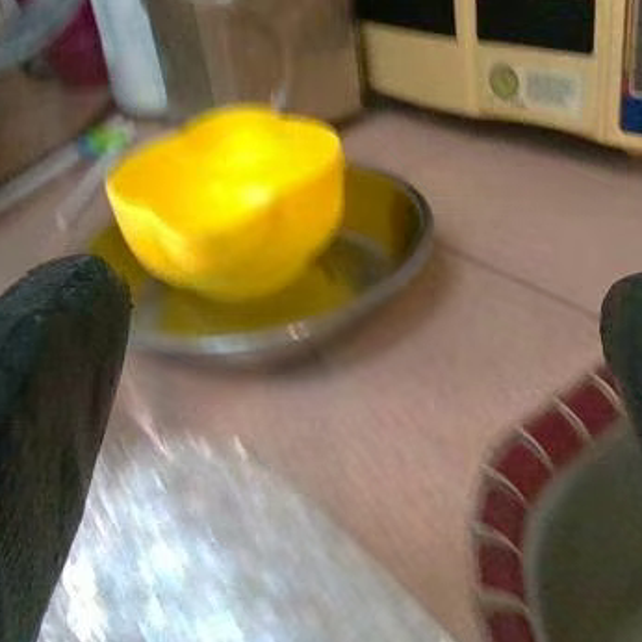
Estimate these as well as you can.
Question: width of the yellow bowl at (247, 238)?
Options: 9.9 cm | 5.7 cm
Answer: 9.9 cm

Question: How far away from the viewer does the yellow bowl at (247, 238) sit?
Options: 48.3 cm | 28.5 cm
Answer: 28.5 cm

